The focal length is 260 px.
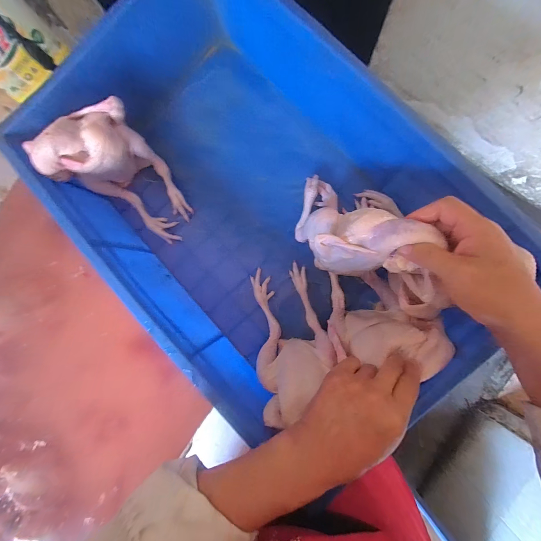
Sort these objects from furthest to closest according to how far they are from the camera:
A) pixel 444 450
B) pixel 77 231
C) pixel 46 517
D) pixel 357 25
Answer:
pixel 357 25
pixel 444 450
pixel 46 517
pixel 77 231

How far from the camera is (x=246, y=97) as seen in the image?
1.594 feet

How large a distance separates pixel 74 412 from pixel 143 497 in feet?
1.936

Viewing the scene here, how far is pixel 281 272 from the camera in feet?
1.526

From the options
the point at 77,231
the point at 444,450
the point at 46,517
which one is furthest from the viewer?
the point at 444,450

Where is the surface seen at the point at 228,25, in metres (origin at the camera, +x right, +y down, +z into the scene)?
(-0.072, -0.415, 0.450)

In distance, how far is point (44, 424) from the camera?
0.629m

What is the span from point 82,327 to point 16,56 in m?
0.554

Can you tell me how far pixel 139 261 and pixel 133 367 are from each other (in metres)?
0.420

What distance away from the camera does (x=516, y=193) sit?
1097 millimetres

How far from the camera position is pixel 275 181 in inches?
19.44

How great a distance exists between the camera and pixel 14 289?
63.6 centimetres

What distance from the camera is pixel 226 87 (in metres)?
0.489

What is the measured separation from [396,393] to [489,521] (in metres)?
1.210

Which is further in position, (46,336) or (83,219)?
(46,336)

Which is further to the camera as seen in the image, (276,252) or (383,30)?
(383,30)

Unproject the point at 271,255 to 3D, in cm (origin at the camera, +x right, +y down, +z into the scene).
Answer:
(0.2, -2.7, 47.5)

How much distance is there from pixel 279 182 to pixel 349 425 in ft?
1.307

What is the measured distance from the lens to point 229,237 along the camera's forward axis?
49.2 centimetres

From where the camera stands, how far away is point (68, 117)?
35.1 cm

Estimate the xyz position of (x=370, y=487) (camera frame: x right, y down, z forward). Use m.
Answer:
(0.132, 0.289, 0.350)

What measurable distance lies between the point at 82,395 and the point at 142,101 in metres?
0.689

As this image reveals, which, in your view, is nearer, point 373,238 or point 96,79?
point 373,238
